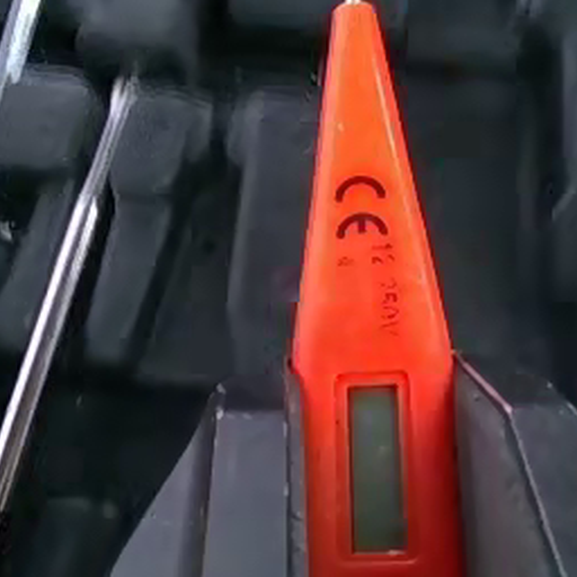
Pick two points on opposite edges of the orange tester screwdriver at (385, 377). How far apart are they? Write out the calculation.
Actual size ≈ 1.6 cm
Opposite edges: (296, 380), (452, 375)
Size in the image = √((452 - 296)² + (380 - 375)²) = 156 px
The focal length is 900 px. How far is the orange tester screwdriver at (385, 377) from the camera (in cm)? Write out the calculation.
Depth = focal length · actual size / size in the image = 900 · 1.6 / 156 = 9.2 cm
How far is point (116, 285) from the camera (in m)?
0.14
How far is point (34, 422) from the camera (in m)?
0.14
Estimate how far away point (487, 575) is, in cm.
7.7
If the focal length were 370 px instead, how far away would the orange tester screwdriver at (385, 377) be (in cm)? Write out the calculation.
Depth = focal length · actual size / size in the image = 370 · 1.6 / 156 = 3.8 cm
